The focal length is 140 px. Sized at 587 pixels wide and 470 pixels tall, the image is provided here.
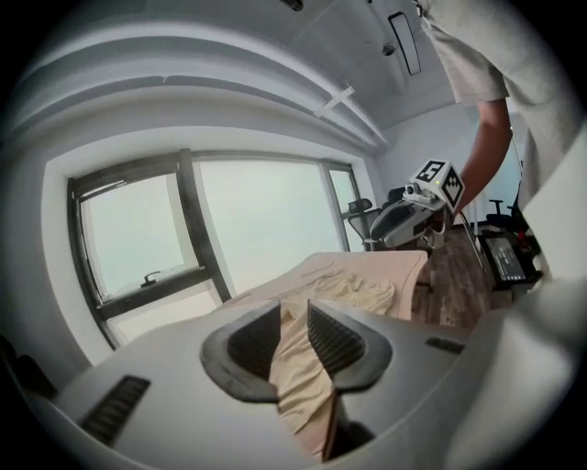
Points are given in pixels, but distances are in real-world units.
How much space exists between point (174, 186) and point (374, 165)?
3.470 metres

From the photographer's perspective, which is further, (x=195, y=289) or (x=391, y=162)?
(x=391, y=162)

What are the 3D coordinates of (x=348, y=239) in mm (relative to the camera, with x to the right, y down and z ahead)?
(805, 82, 1994)

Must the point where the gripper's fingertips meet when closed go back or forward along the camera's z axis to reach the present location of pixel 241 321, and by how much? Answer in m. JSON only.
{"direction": "back", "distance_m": 0.039}

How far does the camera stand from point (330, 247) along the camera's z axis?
186.8 cm

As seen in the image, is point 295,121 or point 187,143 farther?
point 295,121

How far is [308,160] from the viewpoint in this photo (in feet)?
5.526

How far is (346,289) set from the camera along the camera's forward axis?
19.28 inches

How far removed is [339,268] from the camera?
0.719 meters

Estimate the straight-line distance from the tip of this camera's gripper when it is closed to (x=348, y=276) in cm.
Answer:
53.4

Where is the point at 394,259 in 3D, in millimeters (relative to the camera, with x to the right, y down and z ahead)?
(502, 129, 598)

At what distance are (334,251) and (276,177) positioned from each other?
1242mm

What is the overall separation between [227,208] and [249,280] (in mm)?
627

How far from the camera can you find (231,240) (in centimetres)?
105.3

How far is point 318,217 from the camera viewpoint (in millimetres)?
1773

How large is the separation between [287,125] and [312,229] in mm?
1145

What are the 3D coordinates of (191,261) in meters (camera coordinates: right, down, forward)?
(-0.728, 0.194, 0.832)

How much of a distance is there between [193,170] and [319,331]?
1243 millimetres

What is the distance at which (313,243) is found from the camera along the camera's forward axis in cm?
165.7

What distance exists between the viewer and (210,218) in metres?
0.950

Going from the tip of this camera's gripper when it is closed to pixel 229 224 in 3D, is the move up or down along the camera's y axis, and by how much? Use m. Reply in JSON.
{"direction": "up", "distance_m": 0.128}

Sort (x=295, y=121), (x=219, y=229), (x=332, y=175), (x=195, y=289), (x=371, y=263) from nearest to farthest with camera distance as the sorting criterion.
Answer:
(x=371, y=263) < (x=195, y=289) < (x=219, y=229) < (x=295, y=121) < (x=332, y=175)

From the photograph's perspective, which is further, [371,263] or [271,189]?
[271,189]

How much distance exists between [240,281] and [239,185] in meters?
0.818

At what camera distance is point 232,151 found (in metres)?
1.040

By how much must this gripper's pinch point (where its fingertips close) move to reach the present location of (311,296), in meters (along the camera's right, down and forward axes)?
(0.061, 0.203, 0.425)

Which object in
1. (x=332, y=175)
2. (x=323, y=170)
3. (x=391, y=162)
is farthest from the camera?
(x=391, y=162)
